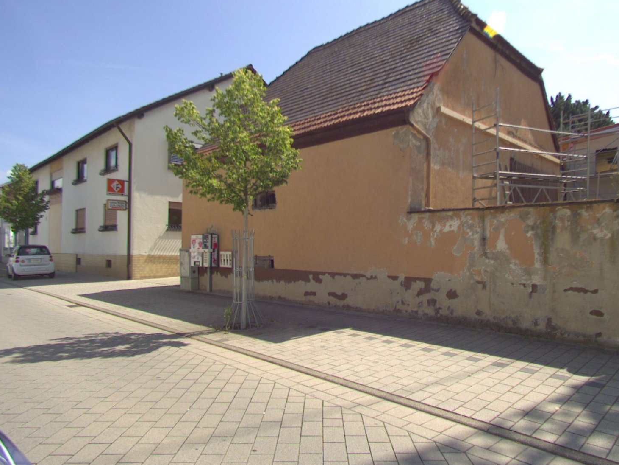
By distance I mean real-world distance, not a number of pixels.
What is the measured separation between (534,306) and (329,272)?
4.66 metres

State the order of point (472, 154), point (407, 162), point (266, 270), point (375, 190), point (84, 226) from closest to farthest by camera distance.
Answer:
point (407, 162) < point (375, 190) < point (472, 154) < point (266, 270) < point (84, 226)

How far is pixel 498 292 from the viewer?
23.2ft

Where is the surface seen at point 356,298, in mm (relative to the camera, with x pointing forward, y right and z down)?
(9467, 1083, 1437)

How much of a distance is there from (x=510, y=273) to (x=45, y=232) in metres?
31.7

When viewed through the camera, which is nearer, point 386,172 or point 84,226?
point 386,172

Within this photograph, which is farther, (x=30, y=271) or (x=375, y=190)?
(x=30, y=271)

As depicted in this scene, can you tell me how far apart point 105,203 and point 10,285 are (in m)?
5.63

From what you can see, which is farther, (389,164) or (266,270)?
(266,270)

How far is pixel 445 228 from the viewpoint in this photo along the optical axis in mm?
7824

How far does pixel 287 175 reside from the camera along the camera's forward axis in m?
7.93

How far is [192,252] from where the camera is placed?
14.0m

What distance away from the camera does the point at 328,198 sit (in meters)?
10.2

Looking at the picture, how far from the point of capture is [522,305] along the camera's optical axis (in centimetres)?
680

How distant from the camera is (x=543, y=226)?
657cm

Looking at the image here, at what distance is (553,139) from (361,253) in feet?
30.5

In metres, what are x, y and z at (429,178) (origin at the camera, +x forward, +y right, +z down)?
(8.87, 2.57, -1.11)

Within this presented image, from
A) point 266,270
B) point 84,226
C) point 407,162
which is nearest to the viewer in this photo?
point 407,162

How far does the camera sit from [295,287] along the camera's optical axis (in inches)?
432

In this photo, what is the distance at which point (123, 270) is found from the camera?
19.6 m

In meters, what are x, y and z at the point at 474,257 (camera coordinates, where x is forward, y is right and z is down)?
(7.44, 2.98, 0.44)

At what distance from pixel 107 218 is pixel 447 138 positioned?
58.8 ft

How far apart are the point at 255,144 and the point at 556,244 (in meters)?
5.72
